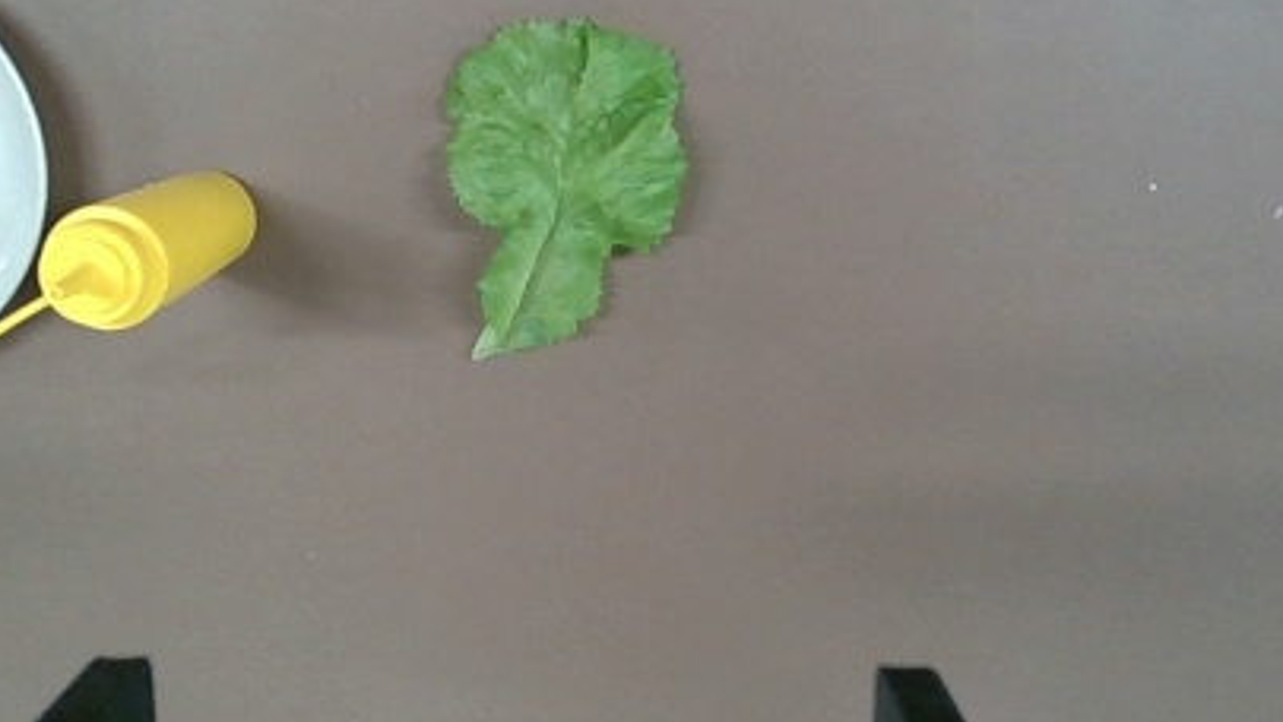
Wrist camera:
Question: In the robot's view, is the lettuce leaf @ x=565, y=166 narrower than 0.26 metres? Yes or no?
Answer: yes

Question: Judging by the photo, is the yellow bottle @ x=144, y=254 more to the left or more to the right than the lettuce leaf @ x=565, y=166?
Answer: left

